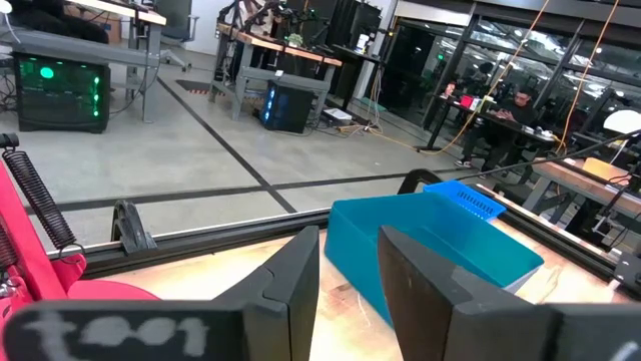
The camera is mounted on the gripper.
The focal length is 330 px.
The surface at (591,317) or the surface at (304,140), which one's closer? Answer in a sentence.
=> Between the surface at (304,140) and the surface at (591,317), the one that comes first in depth is the surface at (591,317).
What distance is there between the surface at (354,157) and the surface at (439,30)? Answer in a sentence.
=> The straight-line distance between the surface at (354,157) and the surface at (439,30) is 253 centimetres.
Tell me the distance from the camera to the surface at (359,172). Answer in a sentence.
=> Along the camera's viewing axis, the surface at (359,172) is 298 centimetres out.
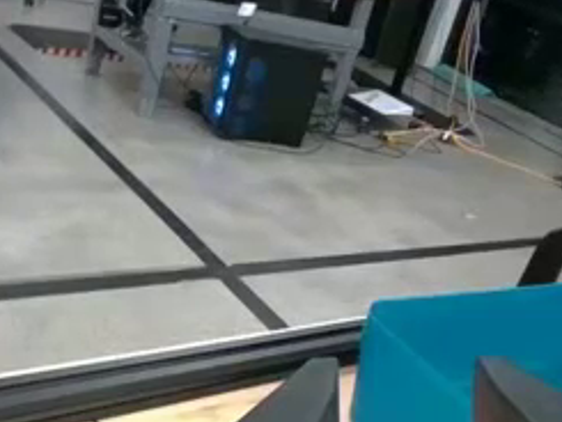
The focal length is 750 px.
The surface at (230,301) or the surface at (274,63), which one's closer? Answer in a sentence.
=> Between the surface at (274,63) and the surface at (230,301), the one that comes first in depth is the surface at (230,301).
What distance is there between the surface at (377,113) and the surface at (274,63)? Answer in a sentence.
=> The straight-line distance between the surface at (377,113) and the surface at (274,63) is 87 centimetres.
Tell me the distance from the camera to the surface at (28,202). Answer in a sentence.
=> Along the camera's viewing axis, the surface at (28,202) is 234 centimetres out.
